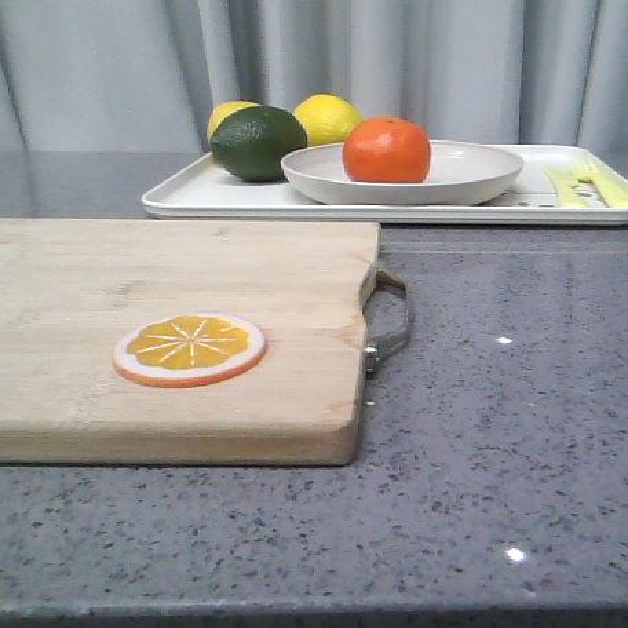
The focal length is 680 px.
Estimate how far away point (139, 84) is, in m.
0.723
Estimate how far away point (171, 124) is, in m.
0.742
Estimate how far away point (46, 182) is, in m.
0.780
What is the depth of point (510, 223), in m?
0.477
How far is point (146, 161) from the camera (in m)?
0.760
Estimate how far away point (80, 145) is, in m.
0.764
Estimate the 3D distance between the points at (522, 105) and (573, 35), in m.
0.095
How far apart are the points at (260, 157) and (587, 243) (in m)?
0.281
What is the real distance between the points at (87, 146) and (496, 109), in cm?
46.0
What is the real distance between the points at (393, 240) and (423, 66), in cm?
40.1
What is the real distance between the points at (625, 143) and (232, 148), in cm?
46.2
